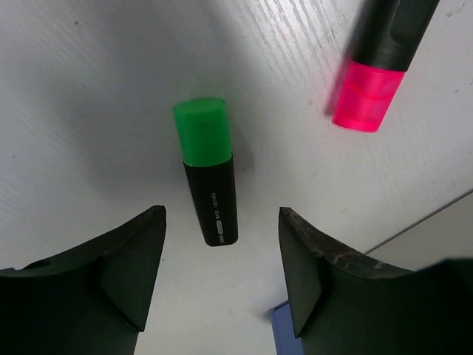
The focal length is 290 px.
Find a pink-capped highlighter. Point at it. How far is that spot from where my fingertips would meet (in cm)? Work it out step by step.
Where the fingertips would meet: at (220, 213), depth ~ 14.9 cm
Pink-capped highlighter: at (395, 25), depth ~ 12.3 cm
Forward = object depth - fingertip depth = 12.3 - 14.9 = -2.6 cm
Right of the fingertips ~ 7.6 cm
Down from the fingertips ~ -8.3 cm
Total distance = sqrt(forward**2 + right**2 + down**2) = sqrt((-2.6)**2 + 7.6**2 + (-8.3)**2) = 11.6 cm
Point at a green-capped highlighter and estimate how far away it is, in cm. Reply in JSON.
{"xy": [201, 117], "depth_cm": 14.2}
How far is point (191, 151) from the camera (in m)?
0.15
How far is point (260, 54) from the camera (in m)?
0.14
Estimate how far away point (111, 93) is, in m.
0.15
